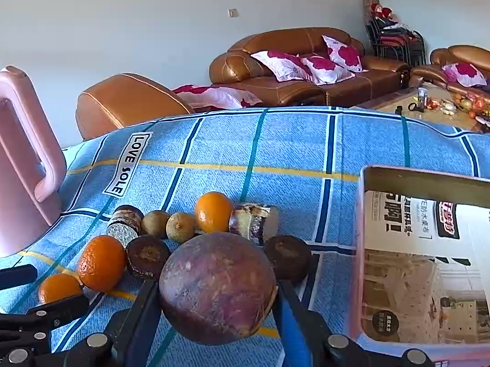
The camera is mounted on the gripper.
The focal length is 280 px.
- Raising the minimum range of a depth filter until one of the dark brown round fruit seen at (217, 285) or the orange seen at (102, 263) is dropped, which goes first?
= the dark brown round fruit
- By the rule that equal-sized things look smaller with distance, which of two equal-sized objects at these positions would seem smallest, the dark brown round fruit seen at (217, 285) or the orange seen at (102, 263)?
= the orange
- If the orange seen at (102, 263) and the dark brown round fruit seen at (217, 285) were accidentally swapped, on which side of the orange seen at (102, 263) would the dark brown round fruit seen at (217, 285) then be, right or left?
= left
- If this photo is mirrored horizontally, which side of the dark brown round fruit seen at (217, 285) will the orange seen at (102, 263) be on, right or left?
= right
